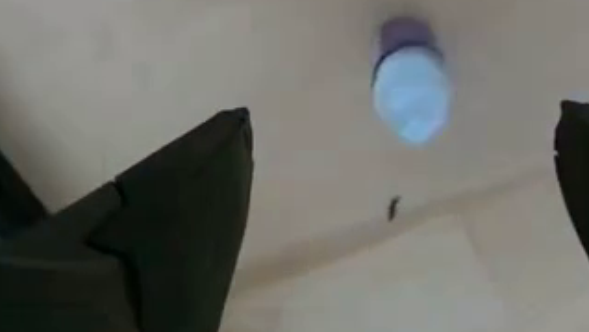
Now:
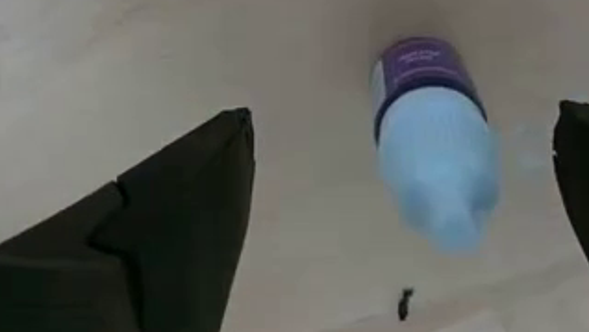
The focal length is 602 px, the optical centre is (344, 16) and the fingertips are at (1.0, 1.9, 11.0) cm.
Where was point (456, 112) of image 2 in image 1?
[427, 65]
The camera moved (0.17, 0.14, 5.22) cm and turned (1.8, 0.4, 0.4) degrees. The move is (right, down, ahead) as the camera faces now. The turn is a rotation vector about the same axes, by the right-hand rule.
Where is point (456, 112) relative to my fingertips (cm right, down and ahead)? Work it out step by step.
Match in image 1: (427, 65)
Lens distortion: small
Corrected for the turn = (427, 65) rotated by (-1.8, -0.4, -0.4) degrees = (423, 83)
Parallax in x = 423 - 456 = -33 px
Pixels from centre = 423 - 344 = 79 px
Depth = (focal length * move right - pixels from centre * move ahead) / parallax = (602 * 0.17 - 79 * 5.22) / (-33) = (102.34 - 412.38) / (-33) = -310.04 / (-33) = 9.4 cm
Right of the camera = (x - centre x) * depth / focal length = (456 - 344) * 9.4 / 602 = 1.7 cm
Down from the camera = (y - centre y) * depth / focal length = (112 - 16) * 9.4 / 602 = 1.5 cm
Offset = (right, down, depth) - fingertips = (1.7, 1.5, 9.4) - (1.0, 1.9, 11.0) = (0.7, -0.4, -1.6) cm
Would closing now pinch that exact spot? yes
